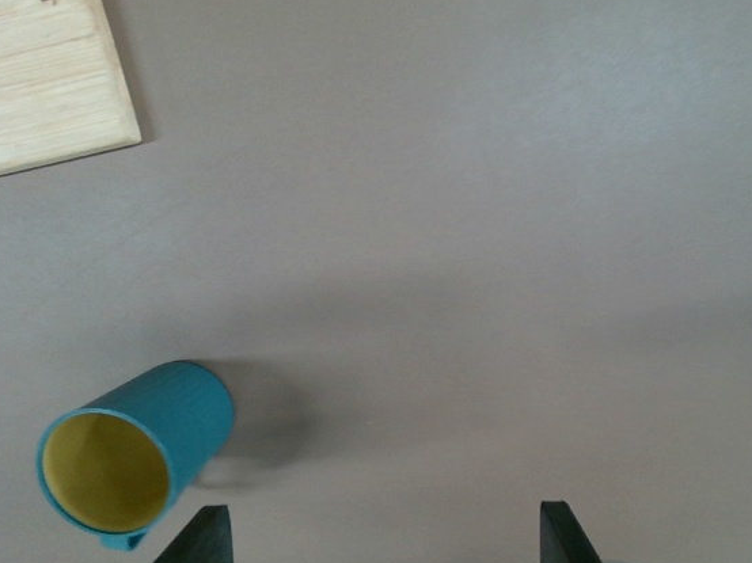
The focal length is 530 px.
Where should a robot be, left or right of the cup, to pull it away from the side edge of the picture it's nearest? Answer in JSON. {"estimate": "right"}
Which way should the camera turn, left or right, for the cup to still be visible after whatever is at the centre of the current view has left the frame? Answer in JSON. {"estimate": "left"}
